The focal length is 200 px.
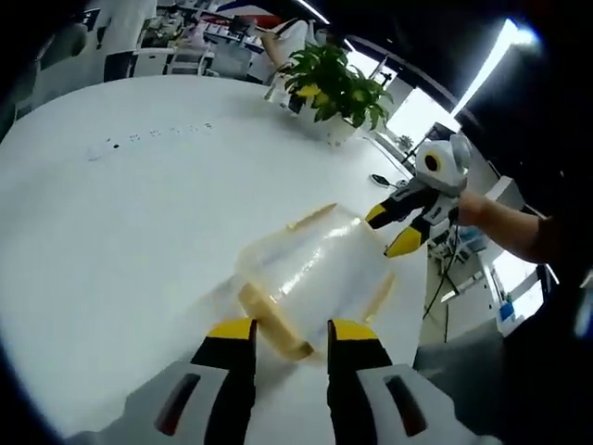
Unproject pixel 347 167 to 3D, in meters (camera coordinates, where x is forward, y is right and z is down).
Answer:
(0.585, 0.169, -0.196)

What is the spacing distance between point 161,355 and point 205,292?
78 millimetres

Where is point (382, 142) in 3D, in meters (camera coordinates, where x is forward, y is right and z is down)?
(3.137, 1.633, -1.614)

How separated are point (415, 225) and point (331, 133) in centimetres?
47.9

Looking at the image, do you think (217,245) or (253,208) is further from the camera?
(253,208)

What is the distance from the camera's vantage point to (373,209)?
0.265 m

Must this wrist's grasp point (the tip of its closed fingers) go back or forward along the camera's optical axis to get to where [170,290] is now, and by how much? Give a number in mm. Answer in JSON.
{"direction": "forward", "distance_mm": 27}

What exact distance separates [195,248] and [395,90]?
237.09 inches

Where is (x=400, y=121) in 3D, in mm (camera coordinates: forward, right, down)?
(4110, 2841, -2863)

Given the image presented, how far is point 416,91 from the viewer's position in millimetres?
3501

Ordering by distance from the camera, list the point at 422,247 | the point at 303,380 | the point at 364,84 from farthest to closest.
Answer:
the point at 422,247 → the point at 364,84 → the point at 303,380

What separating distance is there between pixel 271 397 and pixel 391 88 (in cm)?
612.9

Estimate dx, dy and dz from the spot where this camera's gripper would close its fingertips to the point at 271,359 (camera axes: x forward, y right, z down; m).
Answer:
(0.032, -0.019, 0.073)

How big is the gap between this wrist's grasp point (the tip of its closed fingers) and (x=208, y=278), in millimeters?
100

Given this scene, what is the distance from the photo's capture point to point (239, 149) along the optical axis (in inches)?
13.83

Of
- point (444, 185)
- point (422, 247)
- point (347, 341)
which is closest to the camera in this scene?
point (347, 341)

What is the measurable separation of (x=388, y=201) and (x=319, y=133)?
432mm

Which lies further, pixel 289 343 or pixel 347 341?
pixel 289 343

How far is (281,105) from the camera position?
29.13 inches

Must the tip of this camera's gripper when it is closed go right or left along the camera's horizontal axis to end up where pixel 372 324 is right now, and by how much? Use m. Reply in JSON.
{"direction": "right", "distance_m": 0.113}

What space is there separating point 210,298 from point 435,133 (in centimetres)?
305.2

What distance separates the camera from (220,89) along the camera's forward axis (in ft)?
1.893

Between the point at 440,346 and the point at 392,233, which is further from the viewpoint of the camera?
the point at 392,233

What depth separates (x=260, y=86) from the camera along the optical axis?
903 mm

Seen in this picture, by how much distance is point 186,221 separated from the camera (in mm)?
205

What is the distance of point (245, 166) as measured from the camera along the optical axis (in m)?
0.325

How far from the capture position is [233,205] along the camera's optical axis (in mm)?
257
